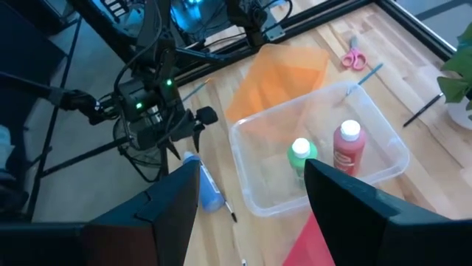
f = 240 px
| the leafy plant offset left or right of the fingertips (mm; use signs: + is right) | 334 |
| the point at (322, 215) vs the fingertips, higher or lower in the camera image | lower |
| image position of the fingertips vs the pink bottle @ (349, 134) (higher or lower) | lower |
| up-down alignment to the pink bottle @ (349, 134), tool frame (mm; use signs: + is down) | 78 |
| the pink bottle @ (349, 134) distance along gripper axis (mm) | 250 |
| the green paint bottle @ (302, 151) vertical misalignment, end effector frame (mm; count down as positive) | 108 |
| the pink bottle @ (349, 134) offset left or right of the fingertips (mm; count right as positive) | 167 |
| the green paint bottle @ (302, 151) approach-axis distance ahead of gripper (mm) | 251 |
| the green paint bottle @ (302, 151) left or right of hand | right |
